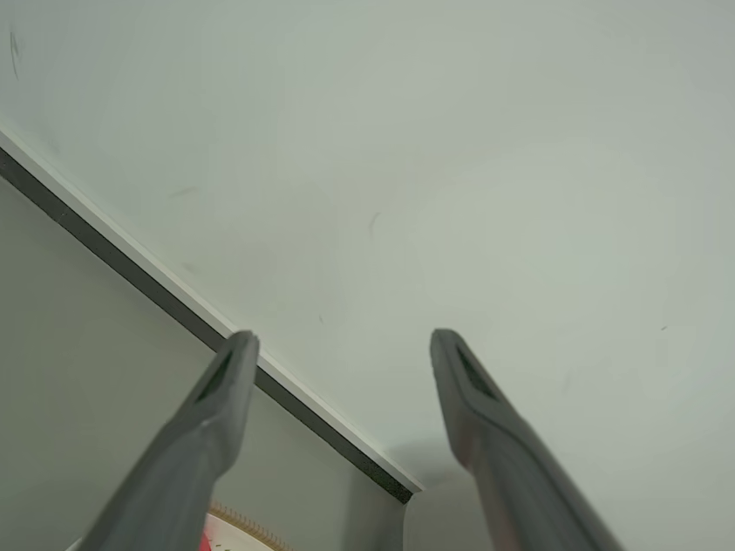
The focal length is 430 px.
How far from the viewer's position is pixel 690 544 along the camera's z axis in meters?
0.924

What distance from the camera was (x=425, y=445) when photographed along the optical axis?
822 millimetres

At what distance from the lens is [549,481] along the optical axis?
6.6 cm

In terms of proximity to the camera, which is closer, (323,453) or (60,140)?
(60,140)

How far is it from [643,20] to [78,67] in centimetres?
65.6

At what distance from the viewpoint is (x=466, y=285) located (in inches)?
25.27

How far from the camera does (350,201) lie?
589 mm

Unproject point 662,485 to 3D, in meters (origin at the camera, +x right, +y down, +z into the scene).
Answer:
(0.582, 0.413, 0.831)

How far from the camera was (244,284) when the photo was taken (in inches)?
26.17

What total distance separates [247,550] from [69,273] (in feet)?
1.518

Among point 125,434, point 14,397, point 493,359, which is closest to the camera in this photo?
point 14,397

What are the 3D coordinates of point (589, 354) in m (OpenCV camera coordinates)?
(0.352, 0.126, 0.690)

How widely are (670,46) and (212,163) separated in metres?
0.550

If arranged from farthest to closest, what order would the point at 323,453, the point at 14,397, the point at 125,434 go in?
the point at 323,453
the point at 125,434
the point at 14,397

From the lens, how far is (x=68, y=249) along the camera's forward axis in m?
0.609

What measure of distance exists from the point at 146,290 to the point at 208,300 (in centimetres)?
10.3

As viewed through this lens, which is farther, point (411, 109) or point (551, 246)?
point (551, 246)

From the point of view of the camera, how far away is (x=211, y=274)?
65.8 centimetres

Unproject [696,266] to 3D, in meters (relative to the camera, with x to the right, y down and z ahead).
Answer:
(0.450, -0.012, 0.607)

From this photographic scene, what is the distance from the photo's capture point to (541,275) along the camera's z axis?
626mm

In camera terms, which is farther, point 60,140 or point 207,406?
point 60,140

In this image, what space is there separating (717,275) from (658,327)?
4.03 inches

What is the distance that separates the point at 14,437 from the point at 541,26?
73.0cm
